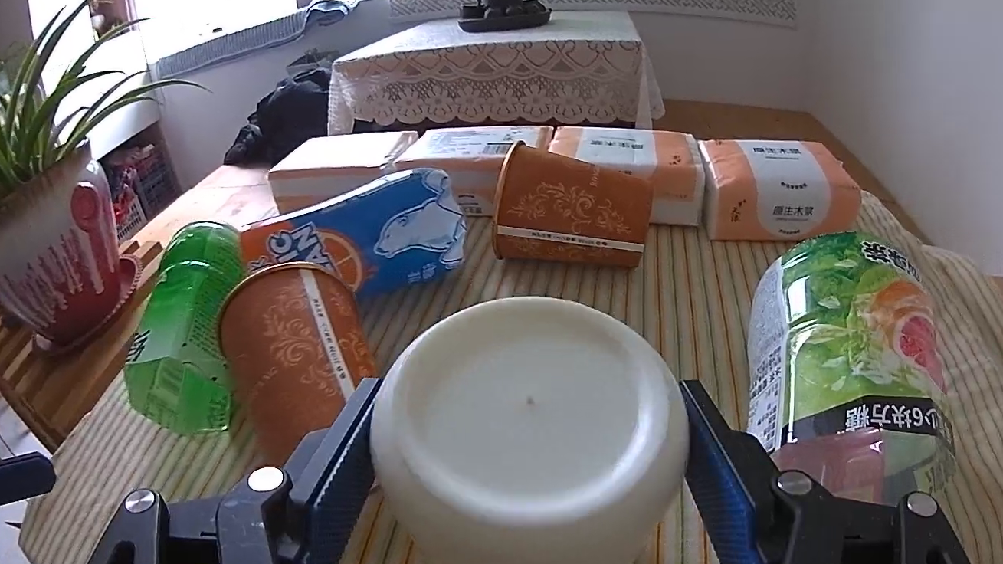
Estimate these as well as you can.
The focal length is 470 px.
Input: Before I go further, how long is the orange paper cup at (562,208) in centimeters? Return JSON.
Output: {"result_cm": 8.6}
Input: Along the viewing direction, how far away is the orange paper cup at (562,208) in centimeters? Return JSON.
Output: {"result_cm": 26.0}
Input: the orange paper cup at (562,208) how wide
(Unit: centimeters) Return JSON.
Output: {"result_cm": 5.9}
